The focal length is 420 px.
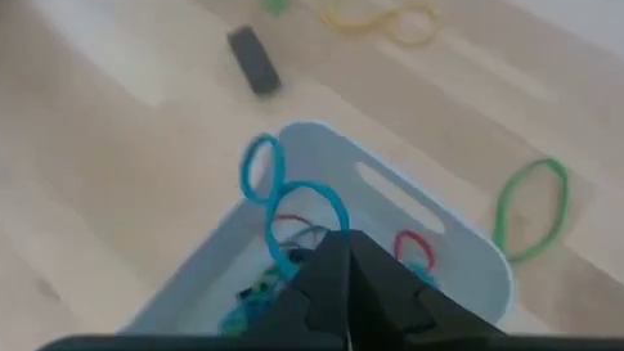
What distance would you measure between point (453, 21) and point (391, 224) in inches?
6.88

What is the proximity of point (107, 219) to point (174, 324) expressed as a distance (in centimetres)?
9.4

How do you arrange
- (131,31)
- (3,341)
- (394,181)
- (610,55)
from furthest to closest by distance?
(131,31)
(610,55)
(3,341)
(394,181)

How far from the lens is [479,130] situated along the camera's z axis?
294 mm

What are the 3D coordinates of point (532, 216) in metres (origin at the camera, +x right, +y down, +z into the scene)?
(0.141, 0.027, 0.271)

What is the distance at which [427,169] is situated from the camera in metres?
0.288

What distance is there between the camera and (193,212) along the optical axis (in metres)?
0.290

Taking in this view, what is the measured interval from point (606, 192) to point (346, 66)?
0.637 feet

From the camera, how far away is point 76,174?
0.306 meters

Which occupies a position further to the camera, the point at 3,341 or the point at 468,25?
the point at 468,25

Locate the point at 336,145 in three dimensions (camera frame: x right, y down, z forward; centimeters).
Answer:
(1.3, -1.6, 22.5)

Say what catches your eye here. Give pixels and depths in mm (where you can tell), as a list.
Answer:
- bin (467, 270): 215 mm
- teal rubber band (297, 193)

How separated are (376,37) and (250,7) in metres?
0.108

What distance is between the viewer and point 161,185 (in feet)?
0.980

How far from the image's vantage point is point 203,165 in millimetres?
302

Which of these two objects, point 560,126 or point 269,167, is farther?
point 560,126

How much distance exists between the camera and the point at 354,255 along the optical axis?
0.303ft

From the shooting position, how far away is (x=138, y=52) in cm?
34.1
